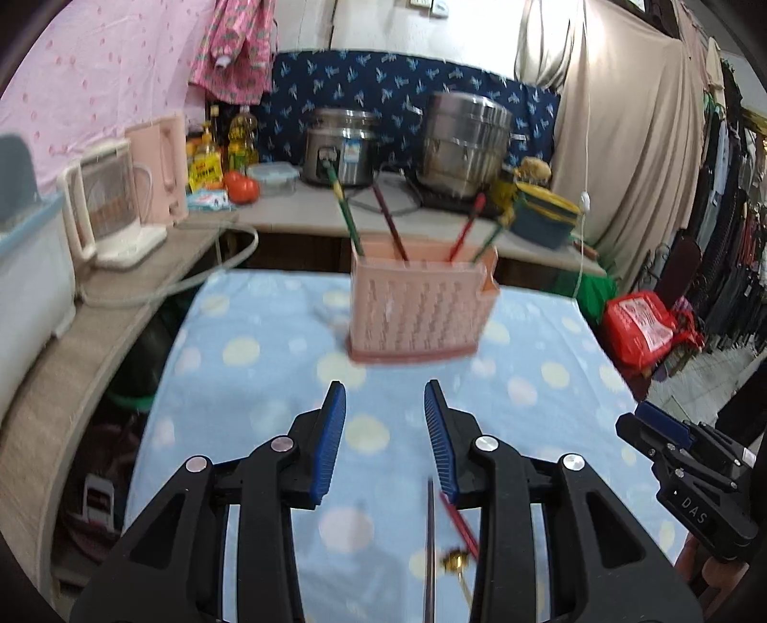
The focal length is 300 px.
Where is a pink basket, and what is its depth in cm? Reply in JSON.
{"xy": [427, 308], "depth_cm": 33.0}
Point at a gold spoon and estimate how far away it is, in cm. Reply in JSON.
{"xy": [456, 559], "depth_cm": 18.3}
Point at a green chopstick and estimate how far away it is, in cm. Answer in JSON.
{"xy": [358, 241], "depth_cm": 32.1}
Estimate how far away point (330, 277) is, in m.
0.525
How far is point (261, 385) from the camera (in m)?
0.321
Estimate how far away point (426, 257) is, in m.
0.359
